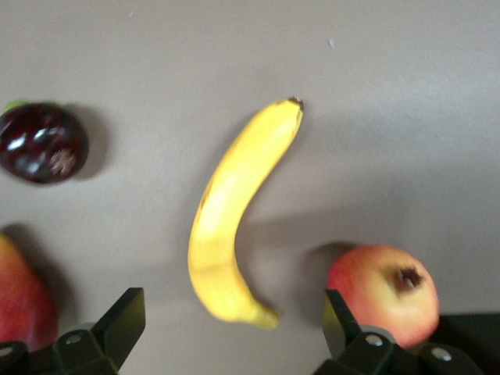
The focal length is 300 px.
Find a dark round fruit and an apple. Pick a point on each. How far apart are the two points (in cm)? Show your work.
Dark round fruit: at (44, 141), depth ≈ 20.5 cm
Apple: at (386, 287), depth ≈ 20.0 cm
Gap across the image ≈ 25.1 cm
Depth gap = 20.5 − 20.0 = 0.5 cm
Total distance = √(gap across the image² + depth gap²) = √(25.1² + 0.5²) = 25.1 cm
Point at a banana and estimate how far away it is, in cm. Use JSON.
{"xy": [248, 160], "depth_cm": 21.9}
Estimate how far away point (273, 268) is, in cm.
26.9
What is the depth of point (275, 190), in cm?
26.0
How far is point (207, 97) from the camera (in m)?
0.25
